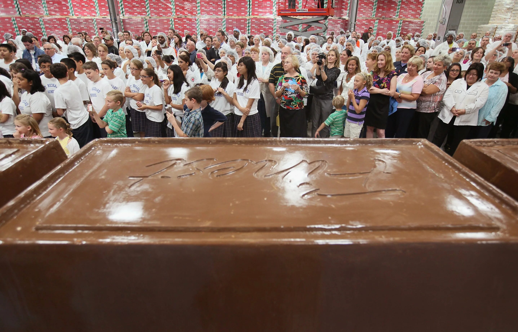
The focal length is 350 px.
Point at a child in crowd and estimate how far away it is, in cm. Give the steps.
Pixel: (72, 104)
Opposite edges: (55, 63), (86, 143)
Size in pixels = √((86 − 55)² + (143 − 63)²) = 86 px
Actual size ≈ 118.5 cm
Distance from the camera = focal length × actual size / size in pixels = 350 × 118.5 / 86 = 482.3 cm
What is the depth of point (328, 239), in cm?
183.8
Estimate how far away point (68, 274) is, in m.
1.88
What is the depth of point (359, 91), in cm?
493.2
